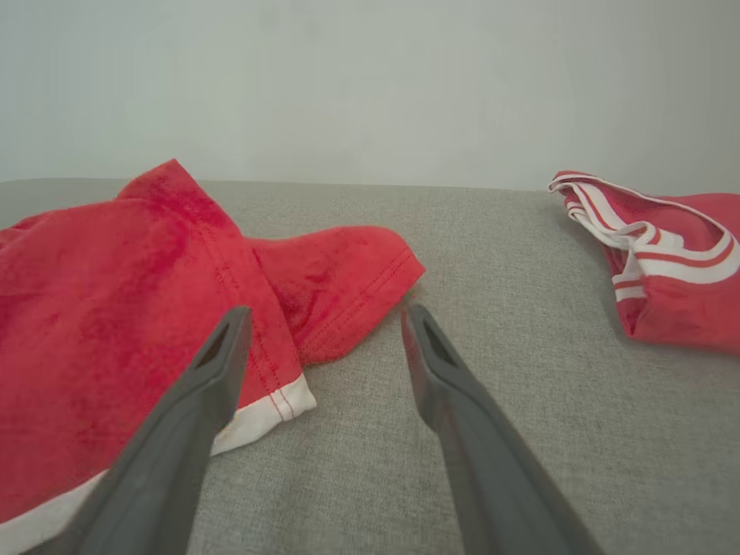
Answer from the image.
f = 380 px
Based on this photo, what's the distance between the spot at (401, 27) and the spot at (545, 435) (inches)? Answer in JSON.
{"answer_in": 18.8}
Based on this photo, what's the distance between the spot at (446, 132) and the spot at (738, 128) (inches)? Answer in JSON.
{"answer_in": 12.9}
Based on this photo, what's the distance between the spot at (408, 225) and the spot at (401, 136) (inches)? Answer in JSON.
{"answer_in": 10.2}
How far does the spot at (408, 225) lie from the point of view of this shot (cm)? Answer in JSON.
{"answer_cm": 31.7}
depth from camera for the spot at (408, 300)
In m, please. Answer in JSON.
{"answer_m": 0.232}
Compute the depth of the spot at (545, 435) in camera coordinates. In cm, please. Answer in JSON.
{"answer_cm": 16.2}
